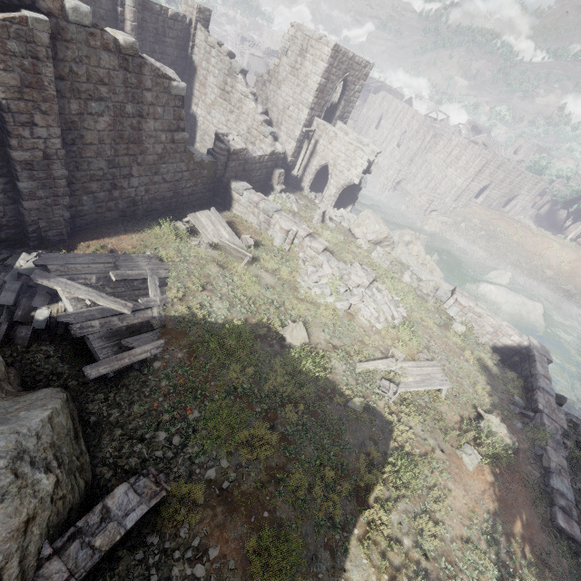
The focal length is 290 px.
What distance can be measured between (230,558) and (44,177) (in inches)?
465

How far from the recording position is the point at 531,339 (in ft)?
54.5

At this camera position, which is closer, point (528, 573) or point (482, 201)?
point (528, 573)

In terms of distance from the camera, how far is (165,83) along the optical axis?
430 inches

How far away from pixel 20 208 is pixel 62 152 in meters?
2.34

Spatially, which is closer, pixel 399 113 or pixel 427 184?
pixel 427 184

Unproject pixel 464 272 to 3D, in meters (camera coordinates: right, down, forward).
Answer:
(18.98, -1.93, 31.72)

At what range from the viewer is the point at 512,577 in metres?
7.45

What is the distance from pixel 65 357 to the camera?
26.1ft

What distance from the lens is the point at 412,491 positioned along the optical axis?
829cm

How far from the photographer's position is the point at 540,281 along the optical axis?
34344 millimetres

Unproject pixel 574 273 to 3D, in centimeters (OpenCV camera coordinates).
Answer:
(3461, -205, 3544)

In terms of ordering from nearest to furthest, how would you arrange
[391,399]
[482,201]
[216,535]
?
[216,535] → [391,399] → [482,201]

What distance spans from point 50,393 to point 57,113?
795 cm

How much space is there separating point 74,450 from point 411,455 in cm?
903

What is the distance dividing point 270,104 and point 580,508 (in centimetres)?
2899

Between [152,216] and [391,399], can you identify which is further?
[152,216]

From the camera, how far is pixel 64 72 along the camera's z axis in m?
8.42

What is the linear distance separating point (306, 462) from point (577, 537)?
28.4ft

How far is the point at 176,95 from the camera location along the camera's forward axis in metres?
11.5

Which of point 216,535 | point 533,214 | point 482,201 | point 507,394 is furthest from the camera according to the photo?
point 533,214

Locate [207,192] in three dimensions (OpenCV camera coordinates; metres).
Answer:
(-4.74, -5.63, 16.59)

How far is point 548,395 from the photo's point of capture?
13367mm
